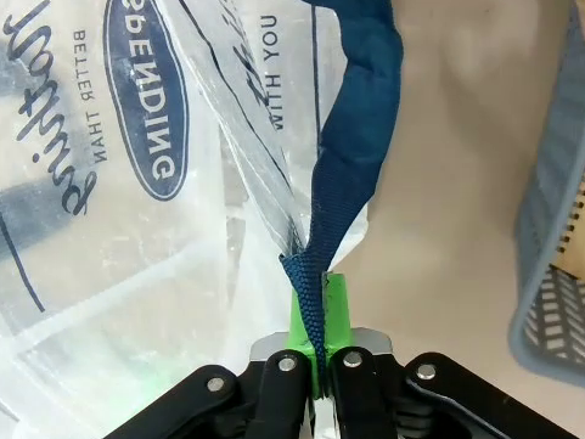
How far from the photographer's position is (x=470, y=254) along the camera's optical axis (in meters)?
0.310

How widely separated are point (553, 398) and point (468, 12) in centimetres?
32.2

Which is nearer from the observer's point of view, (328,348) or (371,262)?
(328,348)

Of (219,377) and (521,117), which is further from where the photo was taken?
(521,117)

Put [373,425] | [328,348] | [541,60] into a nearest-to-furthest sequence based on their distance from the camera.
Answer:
[373,425] < [328,348] < [541,60]

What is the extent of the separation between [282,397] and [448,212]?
0.816ft

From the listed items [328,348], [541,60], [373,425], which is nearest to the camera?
[373,425]

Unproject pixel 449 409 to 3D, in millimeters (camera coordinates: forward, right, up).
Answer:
(89, 36, -43)

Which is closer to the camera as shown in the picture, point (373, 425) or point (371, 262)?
point (373, 425)

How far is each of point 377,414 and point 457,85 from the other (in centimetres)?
26.0

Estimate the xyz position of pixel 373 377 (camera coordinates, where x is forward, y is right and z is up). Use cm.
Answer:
(9.8, 1.9, -3.7)

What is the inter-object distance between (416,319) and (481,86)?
7.26 inches

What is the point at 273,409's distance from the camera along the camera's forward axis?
3.53 inches

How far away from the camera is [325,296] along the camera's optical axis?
0.413ft

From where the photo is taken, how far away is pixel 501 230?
298mm

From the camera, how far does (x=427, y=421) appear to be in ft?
0.312

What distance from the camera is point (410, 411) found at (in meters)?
0.097

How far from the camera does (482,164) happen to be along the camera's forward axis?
29.3 cm

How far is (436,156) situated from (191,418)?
26.3cm

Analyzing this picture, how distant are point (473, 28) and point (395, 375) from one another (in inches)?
10.26

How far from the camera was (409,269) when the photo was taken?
0.327 meters

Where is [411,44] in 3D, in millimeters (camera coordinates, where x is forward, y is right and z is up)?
(287, 85, 124)

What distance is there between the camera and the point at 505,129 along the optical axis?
28.1 centimetres
